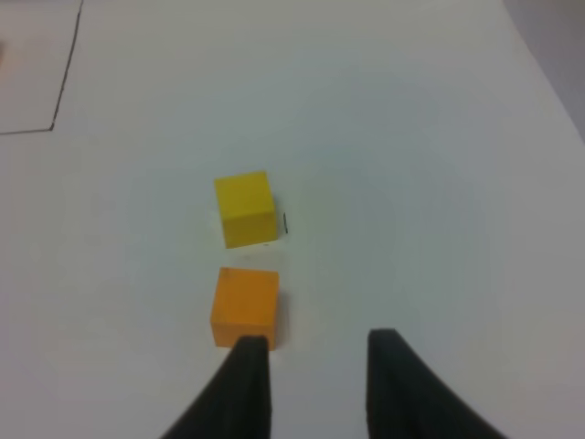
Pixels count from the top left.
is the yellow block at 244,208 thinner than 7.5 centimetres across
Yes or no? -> yes
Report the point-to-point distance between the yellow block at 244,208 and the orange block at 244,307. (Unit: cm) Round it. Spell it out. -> eight centimetres
